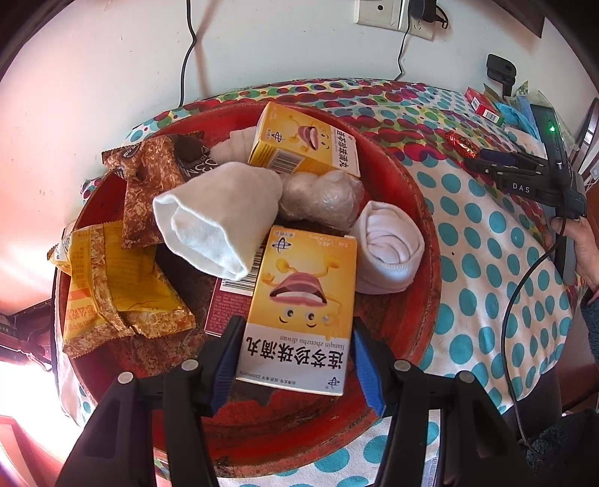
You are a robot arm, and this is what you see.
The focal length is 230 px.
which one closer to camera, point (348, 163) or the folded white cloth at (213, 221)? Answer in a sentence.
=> In this photo, of point (348, 163) and the folded white cloth at (213, 221), the one closer to the camera is the folded white cloth at (213, 221).
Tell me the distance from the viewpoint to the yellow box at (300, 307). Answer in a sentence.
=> Looking through the camera, the yellow box at (300, 307) is about 10.7 centimetres away.
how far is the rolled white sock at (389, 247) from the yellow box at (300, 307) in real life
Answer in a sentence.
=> Between the yellow box at (300, 307) and the rolled white sock at (389, 247), the distance is 6.1 centimetres.
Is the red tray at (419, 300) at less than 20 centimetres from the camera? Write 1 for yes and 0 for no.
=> 1
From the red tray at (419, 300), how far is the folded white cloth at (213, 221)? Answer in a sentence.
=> The distance of the red tray at (419, 300) from the folded white cloth at (213, 221) is about 12.7 centimetres.
